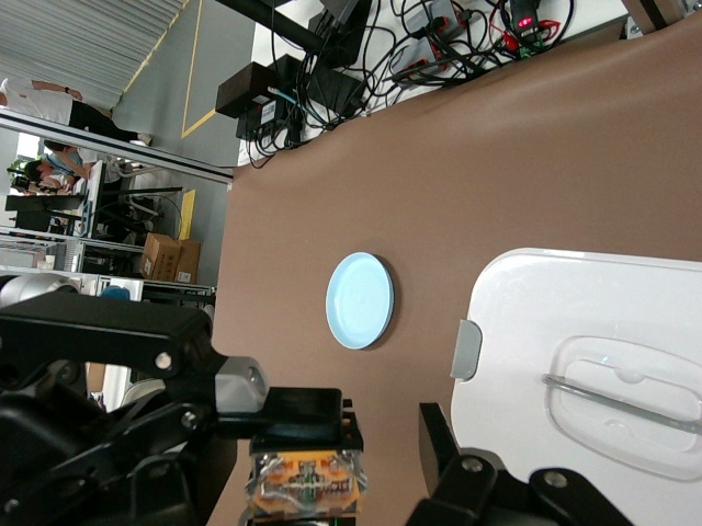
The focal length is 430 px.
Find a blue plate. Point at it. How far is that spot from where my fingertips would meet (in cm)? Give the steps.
Where the fingertips would meet: at (325, 419), depth ≈ 16.4 cm
Blue plate: at (359, 293), depth ≈ 82.0 cm
Ahead = object depth − fingertip depth = 82.0 − 16.4 = 65.6 cm
Right of the fingertips ≈ 2.1 cm
Down from the fingertips ≈ -0.5 cm
Total distance = √(ahead² + right² + down²) = √(65.6² + 2.1² + (-0.5)²) = 65.6 cm
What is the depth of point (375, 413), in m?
0.762
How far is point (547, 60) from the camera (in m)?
0.601
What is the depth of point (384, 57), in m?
0.870
